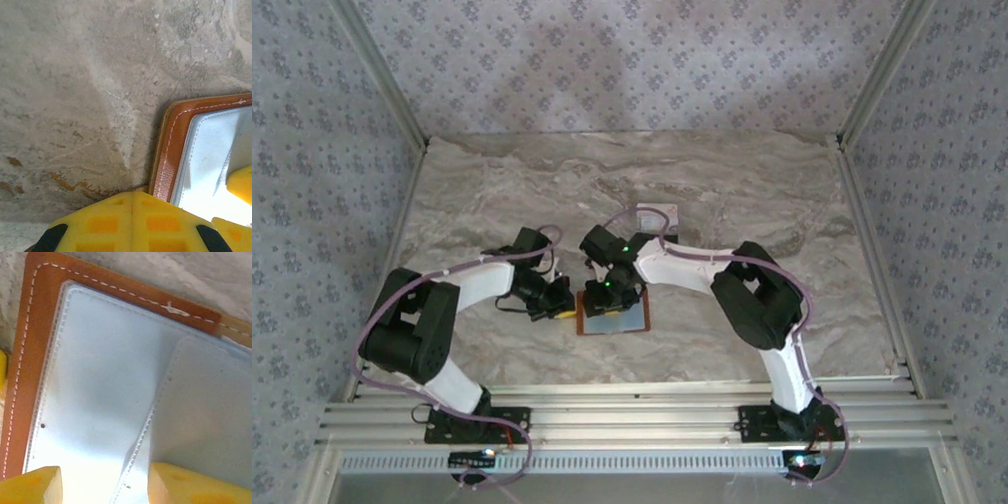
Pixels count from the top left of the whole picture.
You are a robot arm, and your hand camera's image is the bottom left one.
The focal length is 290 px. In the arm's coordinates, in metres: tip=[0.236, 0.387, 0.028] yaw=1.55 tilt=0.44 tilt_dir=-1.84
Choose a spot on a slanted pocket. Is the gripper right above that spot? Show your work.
Slanted pocket: pixel (219, 413)
Going straight down, the gripper lands at: (114, 465)
Gap right in the image ≈ 0.031 m
Gap up in the image ≈ 0.027 m
Image right, in the arm's axes = (cos(yaw), sin(yaw)) = (cos(1.55), sin(1.55)) = (0.021, 1.000)
Image up, in the arm's axes = (-sin(yaw), cos(yaw)) = (-1.000, 0.021)
Move = gap right × image right + gap up × image up = 0.031 × (0.021, 1.000) + 0.027 × (-1.000, 0.021) = (-0.026, 0.032) m
New position = tip + move = (0.236, 0.387) + (-0.026, 0.032) = (0.210, 0.419) m
Length of the move = √((-0.026)² + 0.032²) = 0.041 m
Lined up (within 0.02 m)? 0.041 ≥ 0.02, so no
